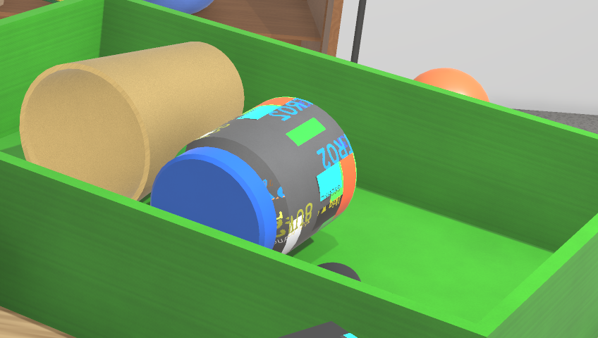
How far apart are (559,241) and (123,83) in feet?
0.853

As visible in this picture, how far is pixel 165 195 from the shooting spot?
2.500 feet

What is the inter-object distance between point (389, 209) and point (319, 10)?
1.812 metres

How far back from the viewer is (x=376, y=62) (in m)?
3.614

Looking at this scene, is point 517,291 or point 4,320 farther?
point 4,320

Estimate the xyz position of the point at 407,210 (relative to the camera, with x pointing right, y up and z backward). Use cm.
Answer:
(6.3, -2.4, -88.7)

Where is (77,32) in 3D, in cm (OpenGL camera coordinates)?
(-13.8, 8.5, -95.0)

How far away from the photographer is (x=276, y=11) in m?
2.739

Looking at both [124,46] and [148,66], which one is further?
[124,46]

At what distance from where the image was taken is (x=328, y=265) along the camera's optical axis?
732 mm

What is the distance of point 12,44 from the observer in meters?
0.896

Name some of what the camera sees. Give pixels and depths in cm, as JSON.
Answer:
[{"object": "jar", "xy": [263, 175], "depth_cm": 74.7}]

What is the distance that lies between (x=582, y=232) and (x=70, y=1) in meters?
0.382

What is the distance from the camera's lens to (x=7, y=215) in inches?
27.99

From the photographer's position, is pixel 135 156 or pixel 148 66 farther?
pixel 135 156

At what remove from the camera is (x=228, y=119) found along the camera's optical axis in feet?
2.877

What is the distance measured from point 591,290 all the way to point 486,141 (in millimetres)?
151

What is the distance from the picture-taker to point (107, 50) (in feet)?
3.201
